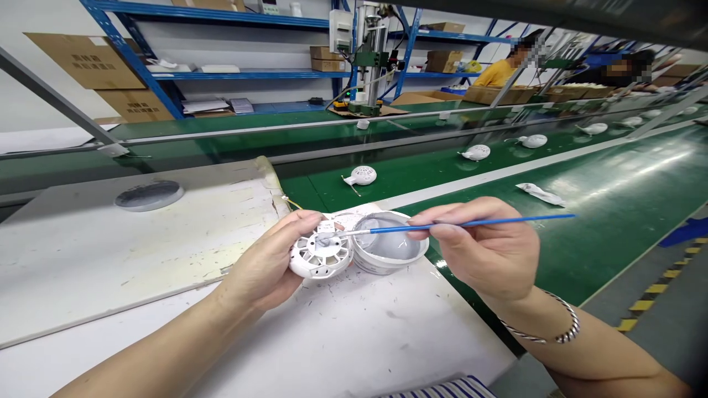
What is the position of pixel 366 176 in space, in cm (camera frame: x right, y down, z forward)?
(4.5, -7.3, 42.8)

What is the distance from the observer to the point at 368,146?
0.652 m

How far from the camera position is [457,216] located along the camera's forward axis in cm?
11.3

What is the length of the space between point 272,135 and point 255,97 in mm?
724

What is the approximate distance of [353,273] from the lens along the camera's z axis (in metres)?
0.269

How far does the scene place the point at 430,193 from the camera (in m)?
0.429

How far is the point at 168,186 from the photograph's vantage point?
14.53 inches

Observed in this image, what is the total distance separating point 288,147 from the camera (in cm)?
198.7

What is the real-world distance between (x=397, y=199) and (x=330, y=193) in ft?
0.533

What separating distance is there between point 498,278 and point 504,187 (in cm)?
48.3

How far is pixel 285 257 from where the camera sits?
0.139 m

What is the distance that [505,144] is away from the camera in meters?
0.742

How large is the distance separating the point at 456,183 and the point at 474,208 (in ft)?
1.339

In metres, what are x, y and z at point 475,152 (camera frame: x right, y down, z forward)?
(0.414, -0.203, 0.568)

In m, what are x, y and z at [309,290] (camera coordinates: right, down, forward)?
(-0.056, 0.173, 0.247)

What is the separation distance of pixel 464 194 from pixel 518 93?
152.2 centimetres

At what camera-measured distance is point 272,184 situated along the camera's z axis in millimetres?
389
